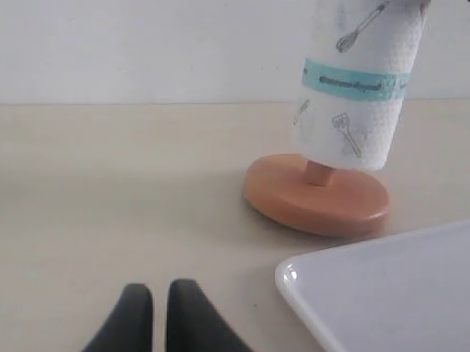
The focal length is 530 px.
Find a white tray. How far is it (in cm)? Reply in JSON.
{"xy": [405, 310], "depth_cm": 37.7}
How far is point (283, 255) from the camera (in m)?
0.428
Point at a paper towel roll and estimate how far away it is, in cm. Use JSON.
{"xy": [371, 12], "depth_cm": 35.0}
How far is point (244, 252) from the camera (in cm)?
42.8
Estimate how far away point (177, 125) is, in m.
0.630
